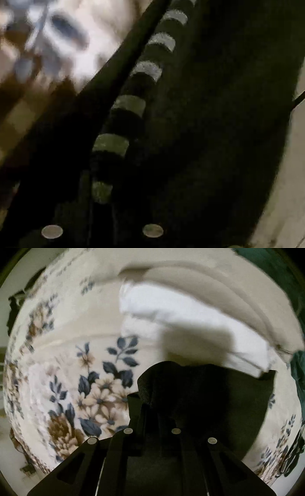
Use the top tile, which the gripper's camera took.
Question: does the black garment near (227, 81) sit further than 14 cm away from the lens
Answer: yes

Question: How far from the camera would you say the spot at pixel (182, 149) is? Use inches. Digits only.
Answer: 9.2

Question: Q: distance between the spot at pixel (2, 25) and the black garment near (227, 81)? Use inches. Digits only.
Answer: 8.5

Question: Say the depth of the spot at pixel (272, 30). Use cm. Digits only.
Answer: 33.8

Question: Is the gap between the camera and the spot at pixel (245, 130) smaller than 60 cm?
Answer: yes

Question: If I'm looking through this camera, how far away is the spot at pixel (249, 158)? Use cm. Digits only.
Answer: 29.6

